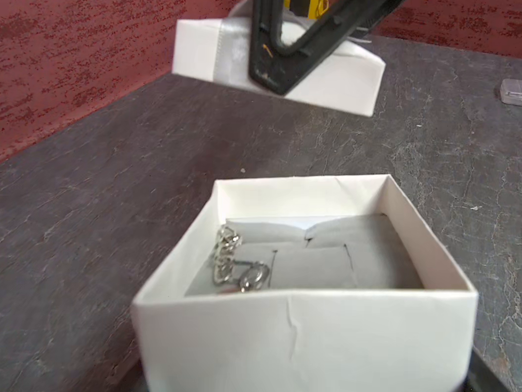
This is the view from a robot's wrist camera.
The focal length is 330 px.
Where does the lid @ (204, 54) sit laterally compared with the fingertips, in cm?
left 3.9 cm
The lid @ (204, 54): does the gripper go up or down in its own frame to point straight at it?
up
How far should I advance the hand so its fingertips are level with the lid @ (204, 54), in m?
0.068 m
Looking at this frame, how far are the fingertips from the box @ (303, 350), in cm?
2.8 cm
